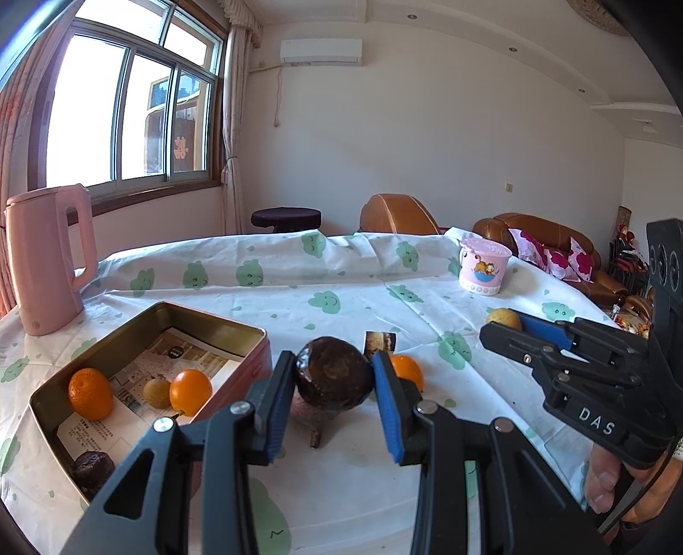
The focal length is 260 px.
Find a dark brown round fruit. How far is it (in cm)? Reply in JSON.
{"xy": [335, 378], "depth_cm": 10.3}
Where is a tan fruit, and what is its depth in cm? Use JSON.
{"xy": [506, 316], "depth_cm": 14.6}
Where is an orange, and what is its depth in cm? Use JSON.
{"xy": [191, 390], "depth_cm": 16.6}
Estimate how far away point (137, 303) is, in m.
0.308
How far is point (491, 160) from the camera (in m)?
2.127
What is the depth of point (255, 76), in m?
1.886
